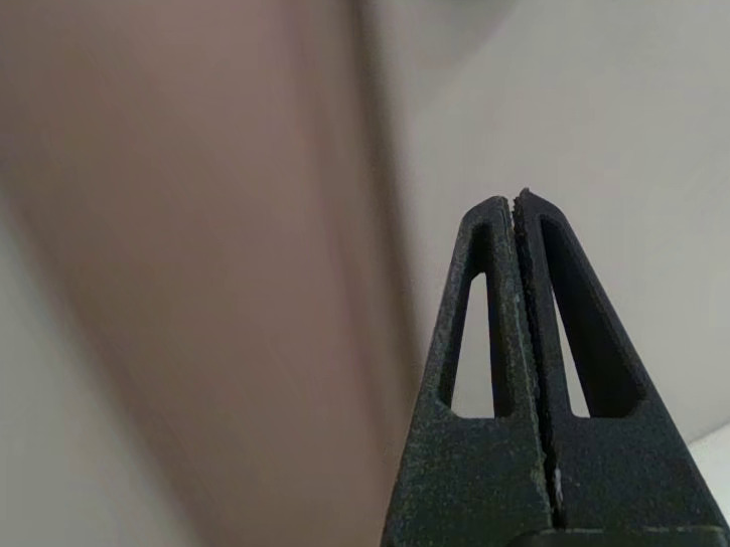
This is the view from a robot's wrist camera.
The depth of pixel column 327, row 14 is 51.1 cm.
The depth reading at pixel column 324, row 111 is 56.6 cm.
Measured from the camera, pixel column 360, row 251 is 64.8 cm away.
